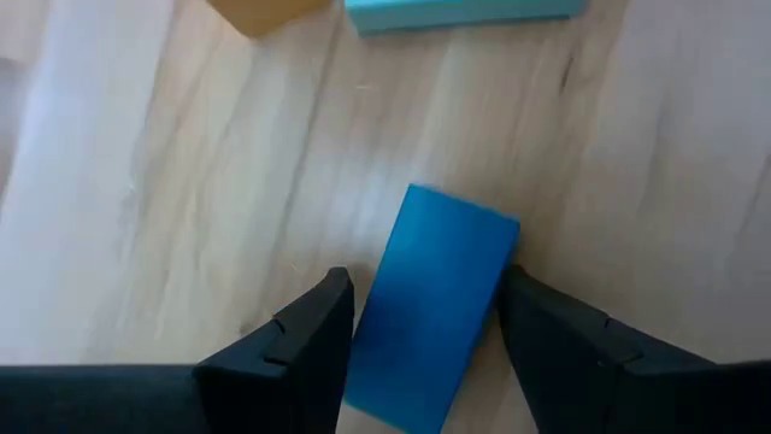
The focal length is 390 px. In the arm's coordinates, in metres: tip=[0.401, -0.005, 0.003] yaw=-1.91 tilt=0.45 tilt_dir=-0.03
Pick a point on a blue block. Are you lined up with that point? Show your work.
Blue block: at (435, 300)
Spot straight below the gripper: (425, 289)
Gap right in the picture: about 0.003 m
Gap up in the picture: about -0.001 m
Picture right, in the arm's axes = (cos(yaw), sin(yaw)) = (cos(-1.91), sin(-1.91)) = (-0.333, -0.943)
Picture up, in the arm's axes = (-sin(yaw), cos(yaw)) = (0.943, -0.333)
Move = gap right * picture right + gap up * picture up = 0.003 * (-0.333, -0.943) + (-0.001) * (0.943, -0.333) = (-0.002, -0.002) m
Target = tip + move = (0.401, -0.005) + (-0.002, -0.002) = (0.399, -0.007) m
Length of the move = sqrt((-0.002)^2 + (-0.002)^2) = 0.003 m
Lined up (within 0.02 m)? 0.003 < 0.02, so yes
